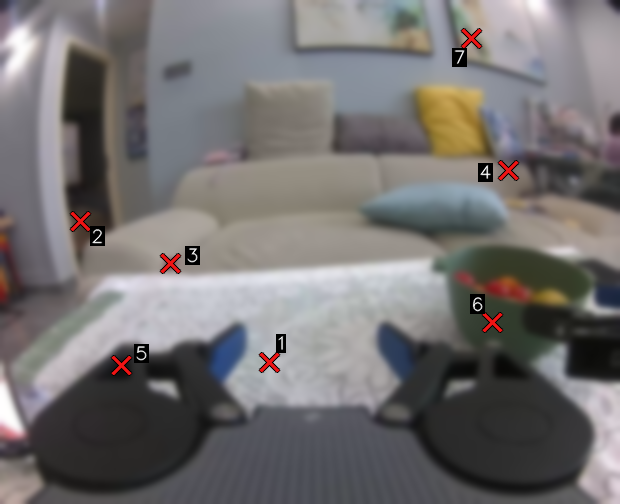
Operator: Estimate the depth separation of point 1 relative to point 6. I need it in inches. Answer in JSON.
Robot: {"estimate_in": 2.5}
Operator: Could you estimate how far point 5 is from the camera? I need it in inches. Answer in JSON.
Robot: {"estimate_in": 3.0}
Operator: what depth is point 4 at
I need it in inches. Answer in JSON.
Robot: {"estimate_in": 50.3}
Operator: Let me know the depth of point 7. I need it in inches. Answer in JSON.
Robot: {"estimate_in": 47.1}
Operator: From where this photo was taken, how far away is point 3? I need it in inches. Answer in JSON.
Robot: {"estimate_in": 28.7}
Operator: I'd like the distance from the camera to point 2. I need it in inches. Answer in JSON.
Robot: {"estimate_in": 98.2}
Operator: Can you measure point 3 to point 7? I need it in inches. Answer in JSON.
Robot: {"estimate_in": 79.6}
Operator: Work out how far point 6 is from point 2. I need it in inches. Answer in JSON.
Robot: {"estimate_in": 143.4}
